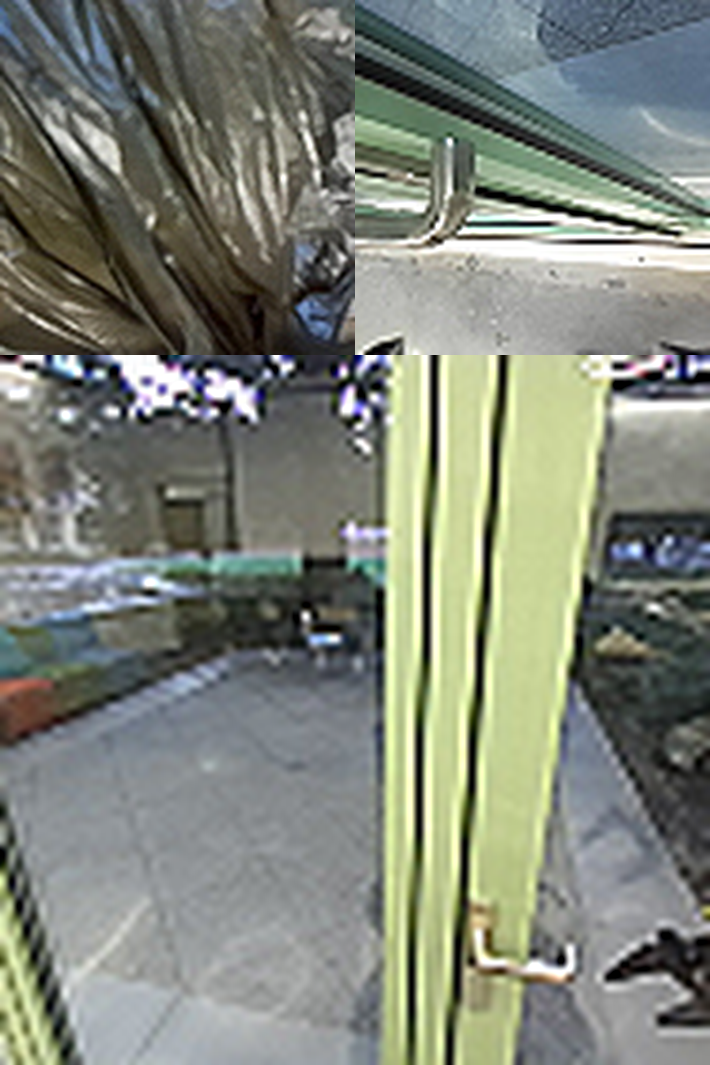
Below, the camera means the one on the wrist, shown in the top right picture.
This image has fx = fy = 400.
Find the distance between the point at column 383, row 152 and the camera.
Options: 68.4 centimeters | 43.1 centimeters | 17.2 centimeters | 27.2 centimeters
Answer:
27.2 centimeters
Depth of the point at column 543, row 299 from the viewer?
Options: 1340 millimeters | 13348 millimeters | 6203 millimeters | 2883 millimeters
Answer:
1340 millimeters
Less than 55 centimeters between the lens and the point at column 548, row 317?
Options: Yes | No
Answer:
No
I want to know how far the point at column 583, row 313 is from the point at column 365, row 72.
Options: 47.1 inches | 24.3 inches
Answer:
47.1 inches
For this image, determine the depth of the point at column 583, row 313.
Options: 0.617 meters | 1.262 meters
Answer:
1.262 meters
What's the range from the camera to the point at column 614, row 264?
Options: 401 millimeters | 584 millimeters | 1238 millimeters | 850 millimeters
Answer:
1238 millimeters
